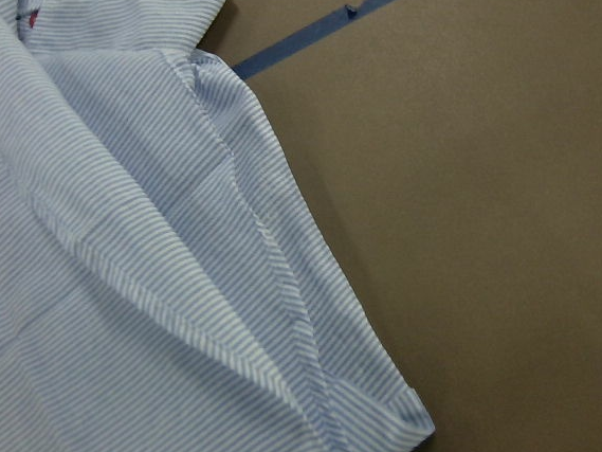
> At what distance from the camera does the spot at column 398, row 445 appear? (in cm) Just the number.
17.2
> Estimate, in the real 3D scene, the distance from the spot at column 67, row 154 to the spot at column 436, row 156. (in cm) Just the number.
15.2
> Where along the depth axis is the spot at column 436, row 156, counting from the camera? (in cm) Just the number.
19.6
> Where along the depth axis is the spot at column 205, row 198, counting from the camera? (in cm) Just the number.
20.8
> How far is the spot at column 67, row 154 from where the picture was taken? (in cm) Just the number.
20.3
